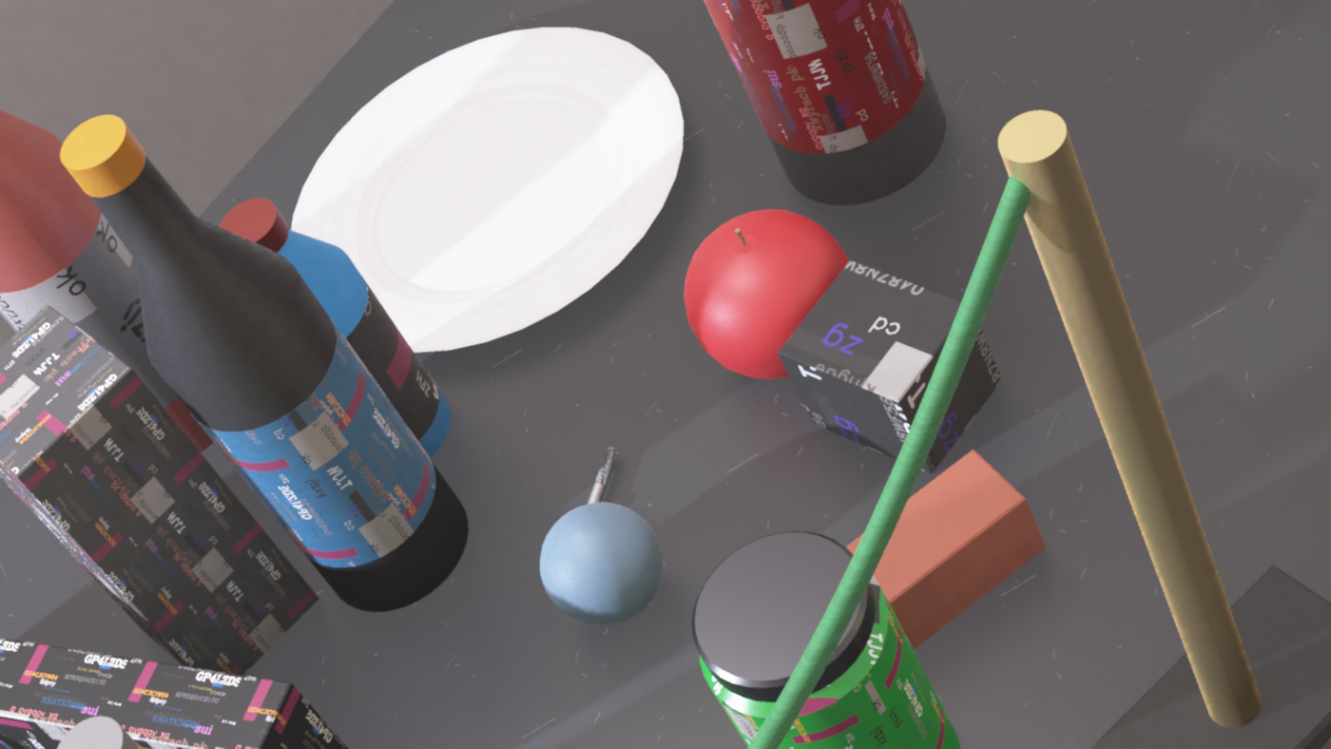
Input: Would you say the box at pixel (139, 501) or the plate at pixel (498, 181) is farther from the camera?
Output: The plate
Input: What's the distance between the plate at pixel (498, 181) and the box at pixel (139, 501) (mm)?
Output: 325 mm
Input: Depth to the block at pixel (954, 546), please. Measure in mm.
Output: 1112 mm
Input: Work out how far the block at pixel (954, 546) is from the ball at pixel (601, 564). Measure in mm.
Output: 161 mm
